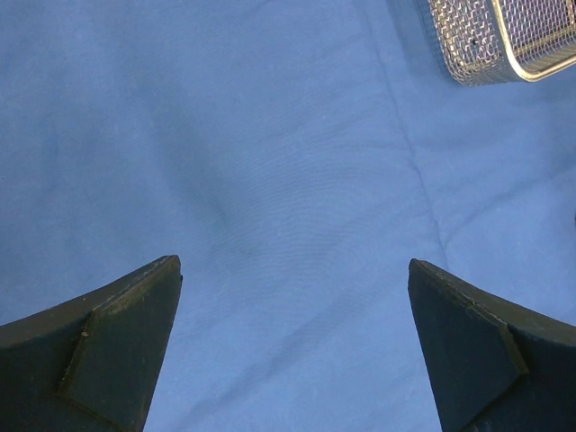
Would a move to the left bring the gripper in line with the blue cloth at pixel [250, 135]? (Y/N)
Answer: Y
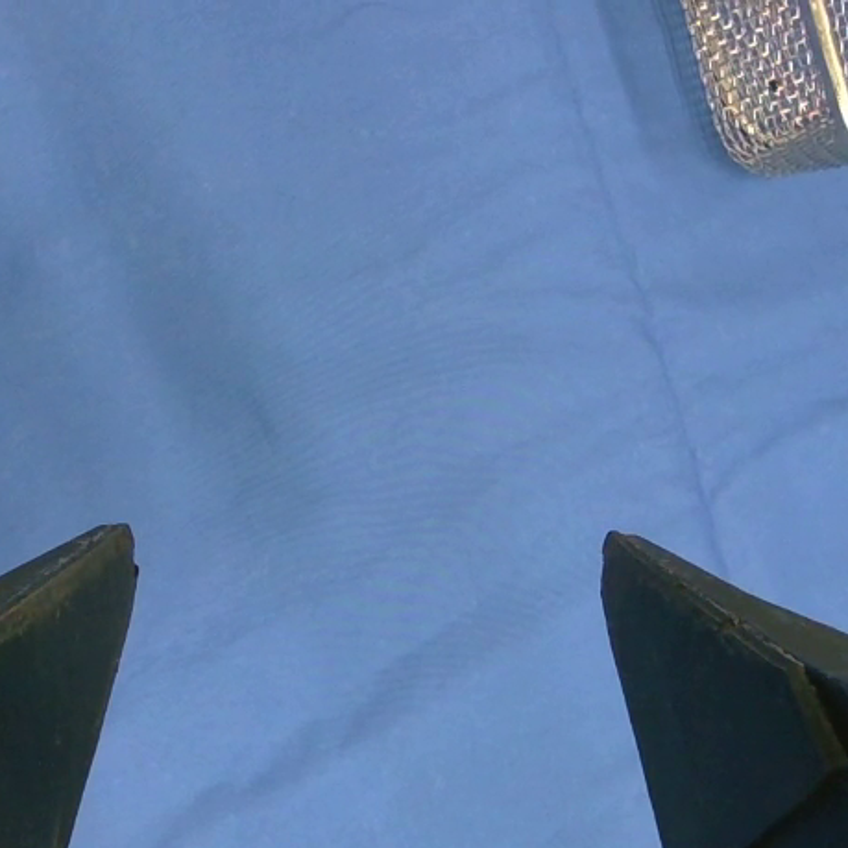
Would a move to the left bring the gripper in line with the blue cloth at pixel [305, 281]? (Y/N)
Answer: Y
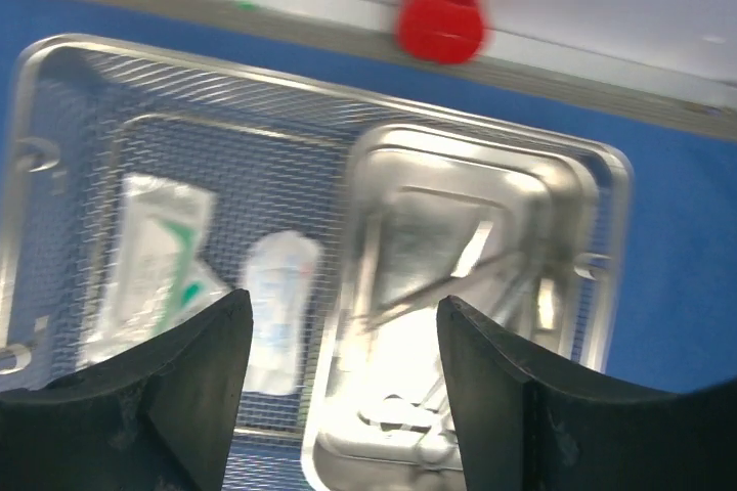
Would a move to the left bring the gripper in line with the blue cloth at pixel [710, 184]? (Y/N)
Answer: N
